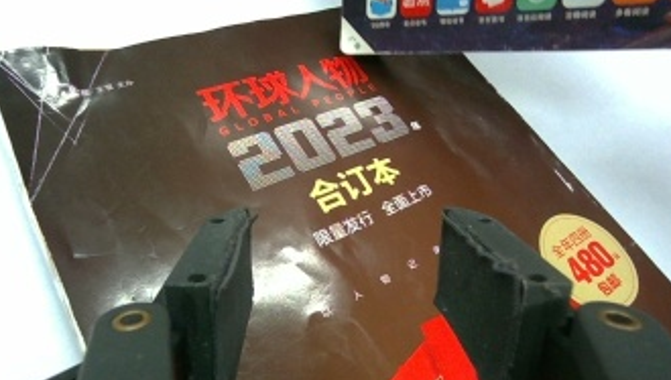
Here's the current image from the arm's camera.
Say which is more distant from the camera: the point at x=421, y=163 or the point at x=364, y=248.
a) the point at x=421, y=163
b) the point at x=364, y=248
a)
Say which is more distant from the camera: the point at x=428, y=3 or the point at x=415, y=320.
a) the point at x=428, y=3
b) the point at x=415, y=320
a)
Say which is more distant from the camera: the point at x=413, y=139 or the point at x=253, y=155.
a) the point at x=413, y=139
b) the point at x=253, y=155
a)
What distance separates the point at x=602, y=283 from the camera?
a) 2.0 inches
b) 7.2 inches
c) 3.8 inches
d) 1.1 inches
b)
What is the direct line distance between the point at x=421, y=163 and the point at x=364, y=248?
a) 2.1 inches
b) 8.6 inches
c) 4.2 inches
a)
